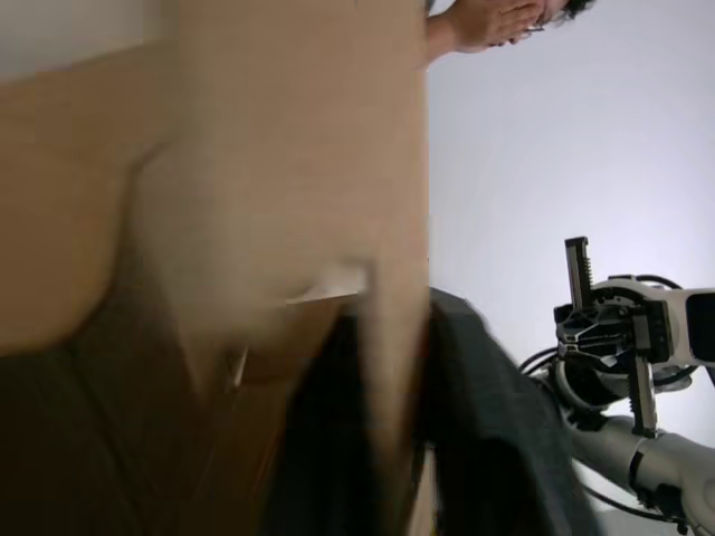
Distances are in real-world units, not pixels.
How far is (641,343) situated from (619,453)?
0.570 feet

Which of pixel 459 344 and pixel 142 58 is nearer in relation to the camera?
pixel 459 344

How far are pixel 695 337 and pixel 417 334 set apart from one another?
0.275 meters

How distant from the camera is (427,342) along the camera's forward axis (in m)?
0.075

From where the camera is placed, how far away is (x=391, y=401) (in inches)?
2.67

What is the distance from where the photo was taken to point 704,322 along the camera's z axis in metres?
0.263

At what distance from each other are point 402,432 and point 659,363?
10.65 inches

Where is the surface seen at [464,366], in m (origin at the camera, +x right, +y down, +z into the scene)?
(0.016, 0.015, 0.065)

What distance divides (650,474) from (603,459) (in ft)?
0.123

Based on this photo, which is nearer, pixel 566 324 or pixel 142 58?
pixel 142 58

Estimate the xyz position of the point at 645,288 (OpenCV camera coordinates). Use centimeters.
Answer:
(18.7, 1.4, 28.3)

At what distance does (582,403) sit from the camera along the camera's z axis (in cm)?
41.5

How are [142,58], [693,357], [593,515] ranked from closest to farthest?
[593,515]
[142,58]
[693,357]

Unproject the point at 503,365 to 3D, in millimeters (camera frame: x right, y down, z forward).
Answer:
(22, 15, 67)

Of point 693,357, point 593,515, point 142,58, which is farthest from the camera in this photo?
point 693,357

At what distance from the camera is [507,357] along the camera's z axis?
70 mm

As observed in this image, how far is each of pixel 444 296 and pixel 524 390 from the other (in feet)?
0.070

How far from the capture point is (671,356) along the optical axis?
26.6cm

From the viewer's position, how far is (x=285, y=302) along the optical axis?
0.110 metres

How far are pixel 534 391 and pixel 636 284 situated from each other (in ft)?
0.906

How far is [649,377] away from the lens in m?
0.268

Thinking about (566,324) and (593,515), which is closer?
(593,515)

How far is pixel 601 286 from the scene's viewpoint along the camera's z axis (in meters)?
0.298
